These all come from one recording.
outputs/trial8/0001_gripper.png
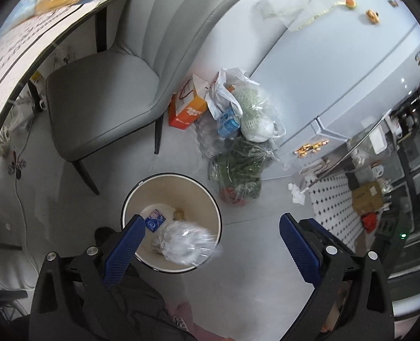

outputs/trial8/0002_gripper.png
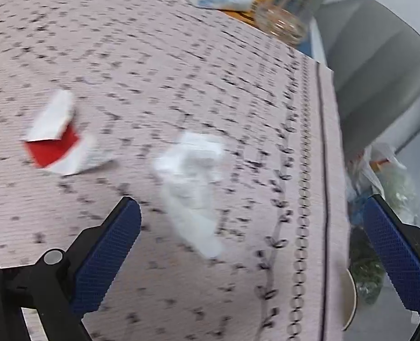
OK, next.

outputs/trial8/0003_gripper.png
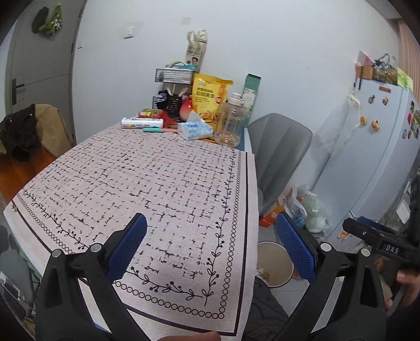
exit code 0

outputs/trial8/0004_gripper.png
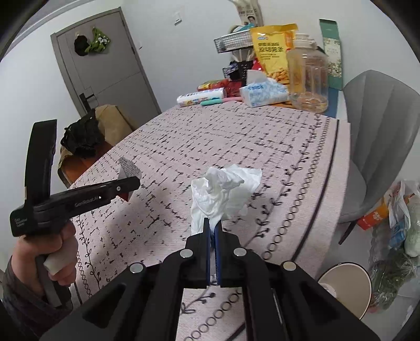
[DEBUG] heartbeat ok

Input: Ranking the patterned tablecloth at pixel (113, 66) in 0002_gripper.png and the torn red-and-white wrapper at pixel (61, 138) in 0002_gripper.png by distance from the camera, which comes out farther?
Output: The patterned tablecloth
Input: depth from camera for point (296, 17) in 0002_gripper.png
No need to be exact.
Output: 18 inches
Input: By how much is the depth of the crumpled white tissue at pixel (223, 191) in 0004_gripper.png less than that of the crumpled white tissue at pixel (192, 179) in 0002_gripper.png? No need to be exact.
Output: 3 inches
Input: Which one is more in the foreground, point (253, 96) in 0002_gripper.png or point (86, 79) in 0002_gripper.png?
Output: Point (86, 79) in 0002_gripper.png
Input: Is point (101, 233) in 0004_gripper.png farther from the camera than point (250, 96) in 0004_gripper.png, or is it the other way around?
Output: Point (250, 96) in 0004_gripper.png
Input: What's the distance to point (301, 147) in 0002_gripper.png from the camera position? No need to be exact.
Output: 13 inches
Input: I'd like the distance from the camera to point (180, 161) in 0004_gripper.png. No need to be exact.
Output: 13 inches
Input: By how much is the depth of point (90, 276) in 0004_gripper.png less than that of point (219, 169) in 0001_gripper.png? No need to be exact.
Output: 27 inches
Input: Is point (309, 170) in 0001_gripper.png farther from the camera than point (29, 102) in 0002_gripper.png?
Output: Yes
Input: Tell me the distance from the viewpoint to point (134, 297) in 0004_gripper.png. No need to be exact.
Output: 2 inches
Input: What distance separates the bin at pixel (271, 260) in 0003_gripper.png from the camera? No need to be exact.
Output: 28 inches
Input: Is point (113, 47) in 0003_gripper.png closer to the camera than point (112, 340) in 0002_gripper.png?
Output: No
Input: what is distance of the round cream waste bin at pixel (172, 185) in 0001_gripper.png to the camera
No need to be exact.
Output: 18 inches
